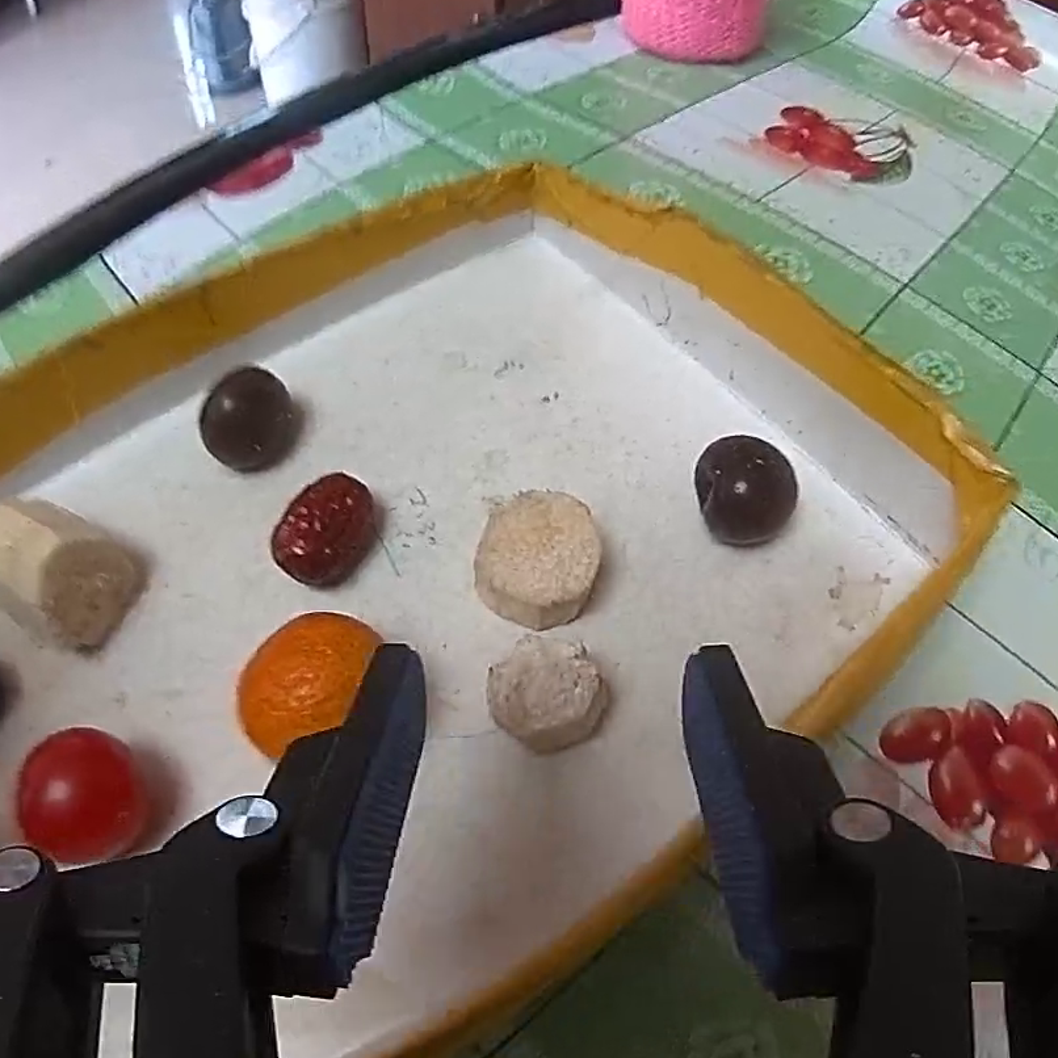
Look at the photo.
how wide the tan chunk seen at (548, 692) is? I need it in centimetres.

About 2.3 centimetres, judging by the image.

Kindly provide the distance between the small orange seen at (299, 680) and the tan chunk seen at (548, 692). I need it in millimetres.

Close to 50 millimetres.

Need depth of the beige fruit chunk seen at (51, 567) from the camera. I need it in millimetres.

It's 162 millimetres away.

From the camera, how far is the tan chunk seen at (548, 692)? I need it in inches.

Approximately 6.3 inches.

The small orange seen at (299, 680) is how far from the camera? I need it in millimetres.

I'd estimate 149 millimetres.

